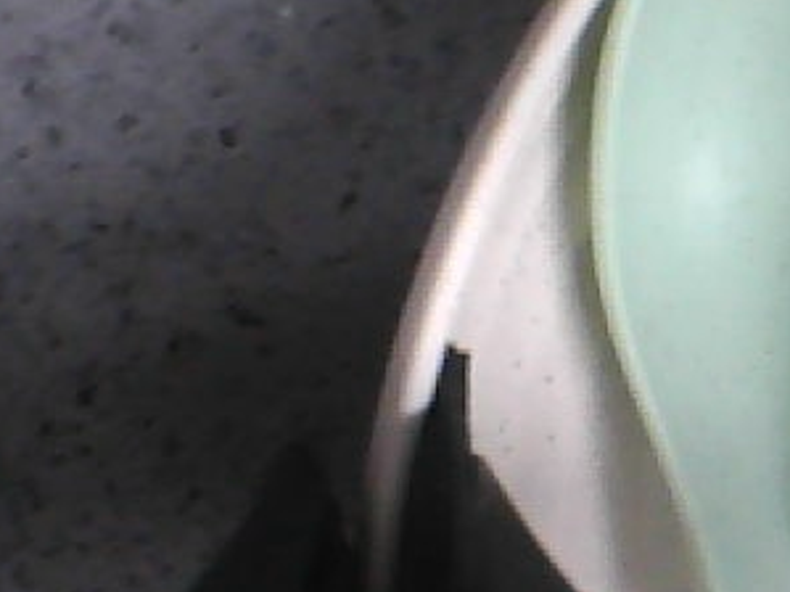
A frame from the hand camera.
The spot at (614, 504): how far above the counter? about 3.0 cm
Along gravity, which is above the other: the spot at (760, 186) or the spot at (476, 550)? the spot at (476, 550)
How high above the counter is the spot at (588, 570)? about 3.0 cm
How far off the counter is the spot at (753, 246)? about 3.4 cm
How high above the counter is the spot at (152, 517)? about 0.0 cm
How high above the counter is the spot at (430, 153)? about 0.0 cm
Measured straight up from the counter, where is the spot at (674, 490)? about 2.9 cm
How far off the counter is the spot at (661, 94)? about 4.1 cm
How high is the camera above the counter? about 17.0 cm
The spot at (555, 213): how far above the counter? about 3.8 cm
